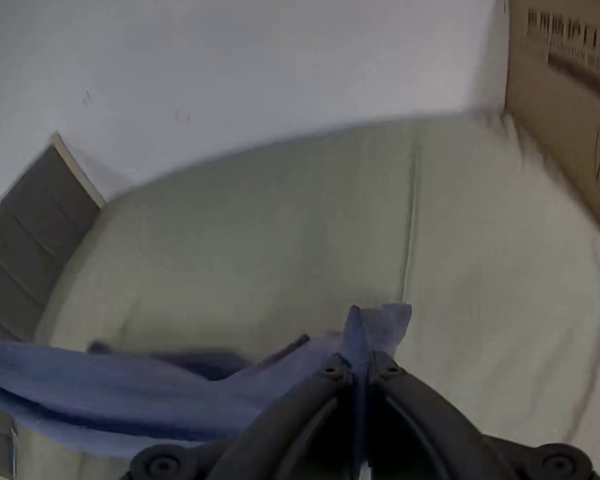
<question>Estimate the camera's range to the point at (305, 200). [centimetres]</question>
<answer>Somewhere near 48.8 cm.</answer>
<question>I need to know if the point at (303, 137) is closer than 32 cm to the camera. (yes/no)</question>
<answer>no</answer>
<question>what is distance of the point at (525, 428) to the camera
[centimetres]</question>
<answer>I'd say 16.2 cm.</answer>
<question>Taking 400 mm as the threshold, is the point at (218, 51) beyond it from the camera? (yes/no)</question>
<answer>yes</answer>
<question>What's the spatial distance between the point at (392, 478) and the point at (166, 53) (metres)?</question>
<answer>0.897 m or so.</answer>
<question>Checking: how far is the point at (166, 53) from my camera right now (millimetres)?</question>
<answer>It's 604 mm away.</answer>
